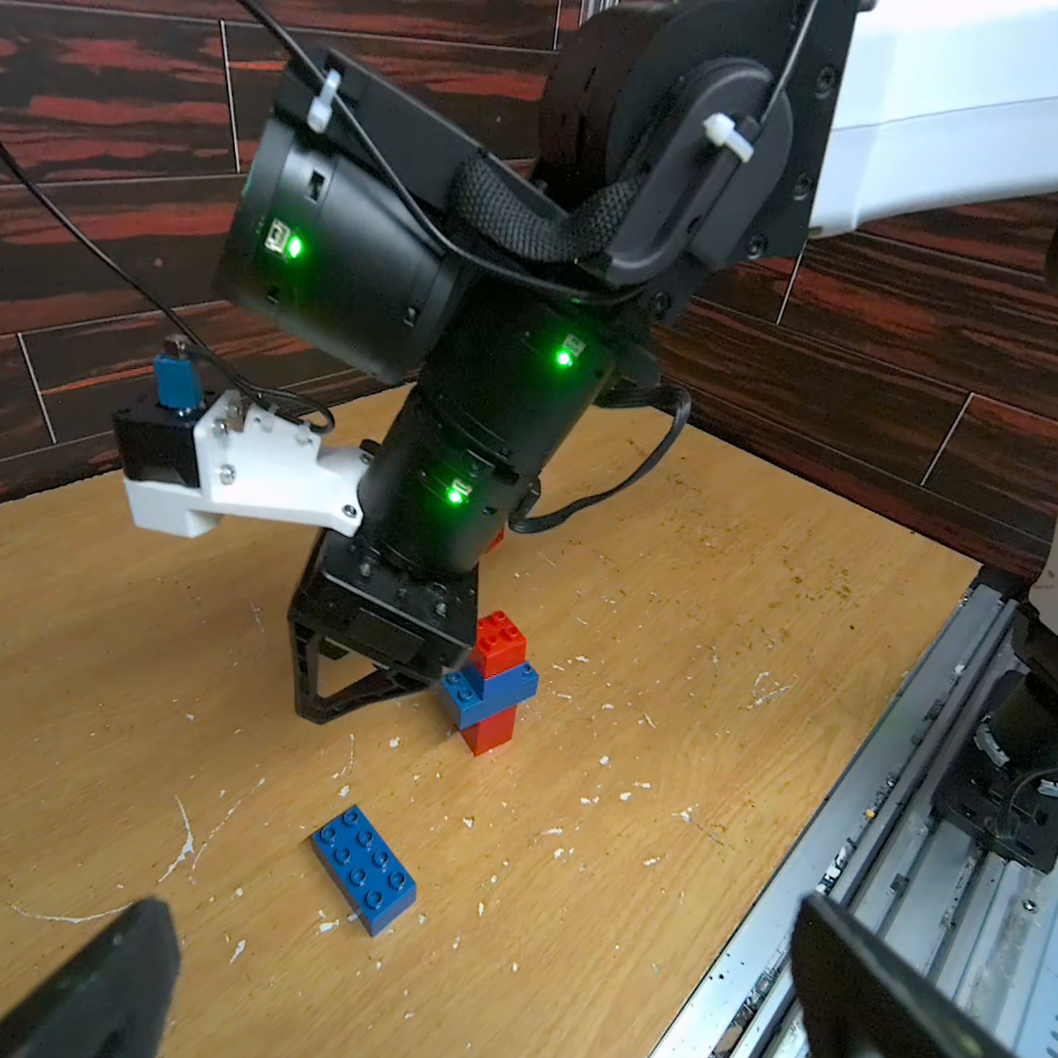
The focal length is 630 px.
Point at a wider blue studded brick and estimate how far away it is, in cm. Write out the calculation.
Location: (368, 872)
Edges: (333, 820), (397, 915)
Apparent span = √((397 - 333)² + (915 - 820)²) = 115 px
True span ≈ 6.5 cm
Distance from the camera = focal length × true span / apparent span = 630 × 6.5 / 115 = 35.6 cm
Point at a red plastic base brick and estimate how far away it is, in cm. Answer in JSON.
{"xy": [493, 731], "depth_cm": 44.9}
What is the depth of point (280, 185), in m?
0.158
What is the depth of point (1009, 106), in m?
0.189
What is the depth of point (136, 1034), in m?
0.086
